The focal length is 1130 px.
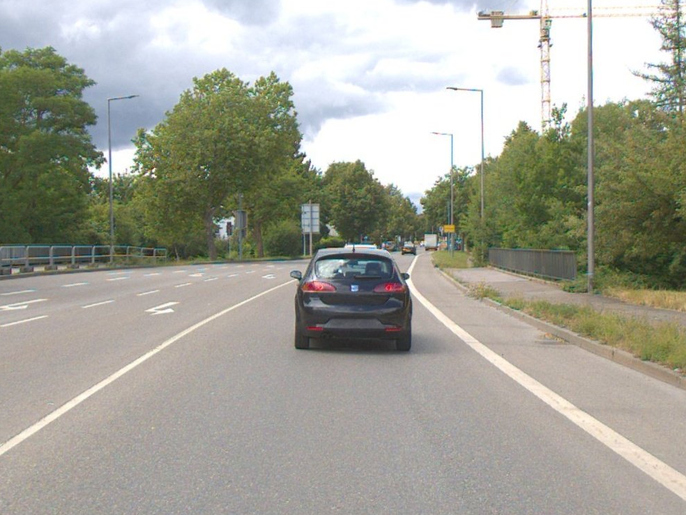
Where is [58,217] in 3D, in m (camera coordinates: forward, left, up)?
(62.09, 15.71, 2.11)

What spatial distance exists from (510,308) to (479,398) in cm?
1509

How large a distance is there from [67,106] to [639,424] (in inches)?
2030

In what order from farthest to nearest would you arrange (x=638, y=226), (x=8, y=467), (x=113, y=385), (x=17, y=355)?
(x=638, y=226) → (x=17, y=355) → (x=113, y=385) → (x=8, y=467)

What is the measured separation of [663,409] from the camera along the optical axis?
34.4 feet

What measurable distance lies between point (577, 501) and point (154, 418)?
406 cm

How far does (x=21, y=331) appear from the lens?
58.8ft

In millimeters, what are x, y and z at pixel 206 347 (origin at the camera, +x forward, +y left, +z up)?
(15830, 1921, -1200)

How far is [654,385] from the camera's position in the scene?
486 inches

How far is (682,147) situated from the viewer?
3007 cm

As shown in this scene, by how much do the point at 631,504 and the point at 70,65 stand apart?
60011mm

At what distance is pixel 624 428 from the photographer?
942 cm

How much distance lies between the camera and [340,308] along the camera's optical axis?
15.6m

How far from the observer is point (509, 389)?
38.3ft

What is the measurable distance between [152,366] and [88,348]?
2260mm

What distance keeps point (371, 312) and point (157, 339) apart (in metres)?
3.46

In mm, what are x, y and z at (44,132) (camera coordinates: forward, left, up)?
(55178, 14708, 5882)

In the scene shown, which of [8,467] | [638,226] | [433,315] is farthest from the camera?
[638,226]

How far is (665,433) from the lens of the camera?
30.0 feet

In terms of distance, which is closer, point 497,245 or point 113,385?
point 113,385

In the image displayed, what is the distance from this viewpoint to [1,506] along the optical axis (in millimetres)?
6454

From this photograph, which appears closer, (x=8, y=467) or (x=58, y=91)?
(x=8, y=467)

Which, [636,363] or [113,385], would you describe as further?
[636,363]
